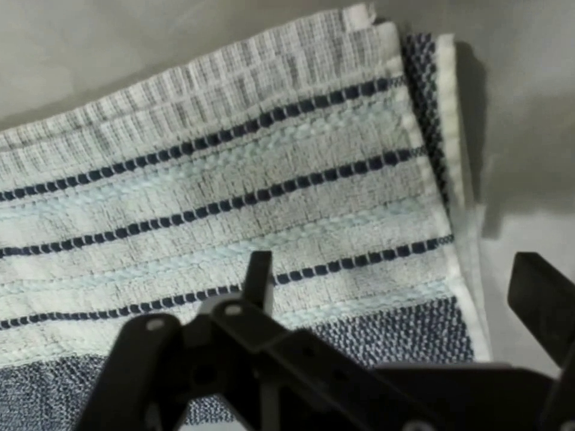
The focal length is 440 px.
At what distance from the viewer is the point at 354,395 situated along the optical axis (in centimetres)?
7.7

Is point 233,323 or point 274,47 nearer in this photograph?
point 233,323

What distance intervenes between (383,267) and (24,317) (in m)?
0.193

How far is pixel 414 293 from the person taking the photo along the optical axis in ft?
0.611

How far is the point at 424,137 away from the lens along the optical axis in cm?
17.0

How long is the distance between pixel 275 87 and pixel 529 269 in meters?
0.110

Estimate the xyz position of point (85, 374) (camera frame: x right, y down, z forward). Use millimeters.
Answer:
(-110, 88, 248)

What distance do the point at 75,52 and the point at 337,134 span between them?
0.398 feet

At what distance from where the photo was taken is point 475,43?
162 mm

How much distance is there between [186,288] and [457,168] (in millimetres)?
133

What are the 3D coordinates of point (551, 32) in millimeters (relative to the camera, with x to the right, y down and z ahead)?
(96, -67, 155)

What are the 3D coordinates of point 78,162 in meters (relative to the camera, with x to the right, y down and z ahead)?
(-0.090, -0.023, 0.195)

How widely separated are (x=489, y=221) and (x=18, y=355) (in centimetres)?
25.7

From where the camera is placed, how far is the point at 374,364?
0.198 m

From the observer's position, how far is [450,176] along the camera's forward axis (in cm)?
17.4

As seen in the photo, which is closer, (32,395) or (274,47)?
(274,47)

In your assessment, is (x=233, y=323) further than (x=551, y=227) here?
No

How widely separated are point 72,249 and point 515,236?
20.2 cm

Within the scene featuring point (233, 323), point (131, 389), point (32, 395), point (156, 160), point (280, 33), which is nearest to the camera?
point (131, 389)

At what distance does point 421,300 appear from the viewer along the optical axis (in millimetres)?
187

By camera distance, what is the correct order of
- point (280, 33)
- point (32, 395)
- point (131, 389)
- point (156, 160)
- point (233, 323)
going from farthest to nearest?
point (32, 395) → point (156, 160) → point (280, 33) → point (233, 323) → point (131, 389)

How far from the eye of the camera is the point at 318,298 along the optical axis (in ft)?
0.646

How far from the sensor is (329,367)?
87 mm
